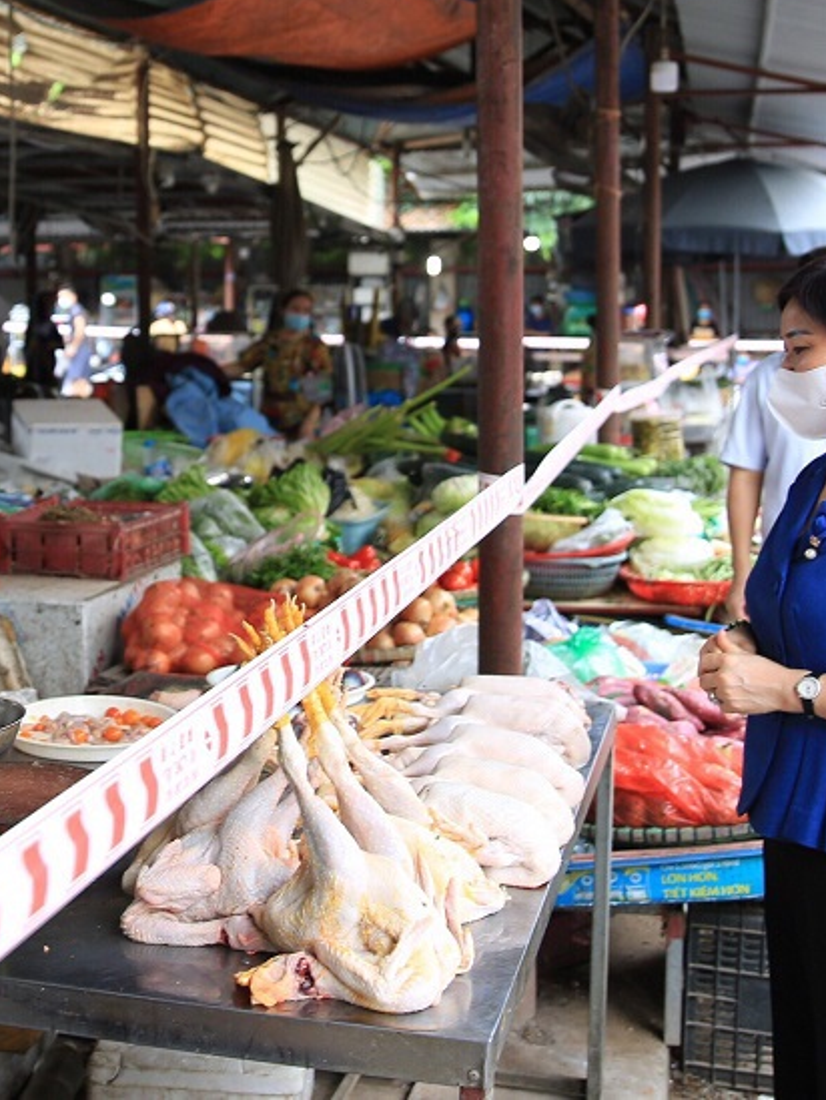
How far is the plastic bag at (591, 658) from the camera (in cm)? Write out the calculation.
Edge pixels: (548, 647), (646, 675)
True size ~ 38.1 cm
Apparent size = sqrt((646 - 548)**2 + (675 - 647)**2) = 102 px
Focal length ~ 1430 px
Distance from the camera = focal length * true size / apparent size = 1430 * 38.1 / 102 = 534.1 cm
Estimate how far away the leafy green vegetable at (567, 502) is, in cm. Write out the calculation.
Edge pixels: (535, 502), (604, 509)
True size ~ 35.4 cm
Apparent size = sqrt((604 - 535)**2 + (509 - 502)**2) = 69 px
Distance from the camera = focal length * true size / apparent size = 1430 * 35.4 / 69 = 733.7 cm
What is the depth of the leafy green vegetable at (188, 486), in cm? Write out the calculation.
Edge pixels: (156, 499), (205, 473)
True size ~ 27.8 cm
Apparent size = sqrt((205 - 156)**2 + (499 - 473)**2) = 55 px
Distance from the camera = focal length * true size / apparent size = 1430 * 27.8 / 55 = 722.8 cm
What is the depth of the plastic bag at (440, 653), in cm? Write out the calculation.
Edge pixels: (392, 683), (478, 645)
True size ~ 30.5 cm
Apparent size = sqrt((478 - 392)**2 + (683 - 645)**2) = 94 px
Distance from the camera = focal length * true size / apparent size = 1430 * 30.5 / 94 = 464.0 cm
